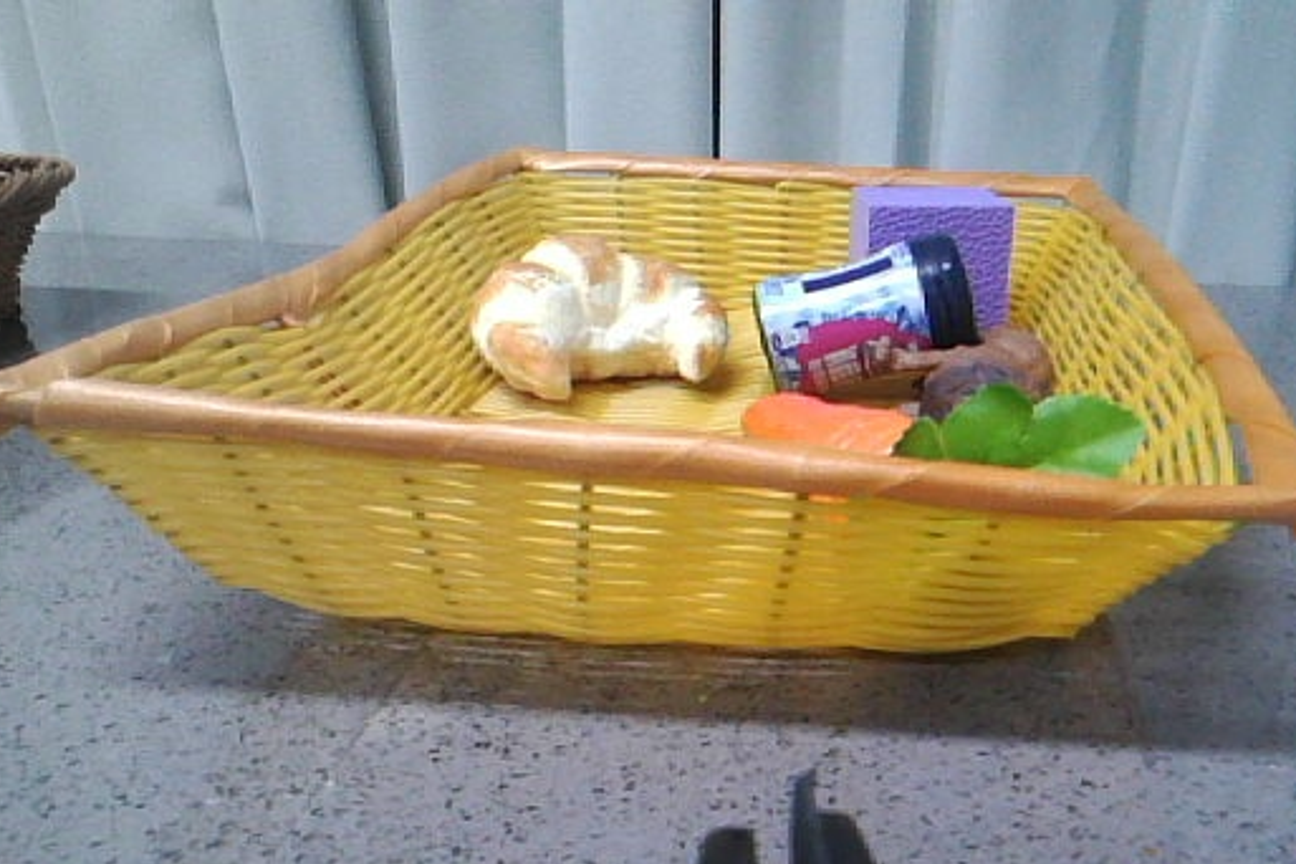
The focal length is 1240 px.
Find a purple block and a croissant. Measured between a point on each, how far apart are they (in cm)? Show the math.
Purple block: pixel (984, 233), depth ≈ 49.5 cm
Croissant: pixel (597, 312), depth ≈ 47.8 cm
Difference across the image ≈ 15.5 cm
Depth difference = 49.5 - 47.8 = 1.7 cm
Total distance = sqrt(difference across the image^2 + depth difference^2) = sqrt(15.5^2 + 1.7^2) = 15.6 cm
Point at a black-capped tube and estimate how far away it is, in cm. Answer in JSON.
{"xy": [865, 312], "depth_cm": 45.2}
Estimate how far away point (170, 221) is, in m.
0.766
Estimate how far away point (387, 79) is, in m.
0.726
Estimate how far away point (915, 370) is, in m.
0.454
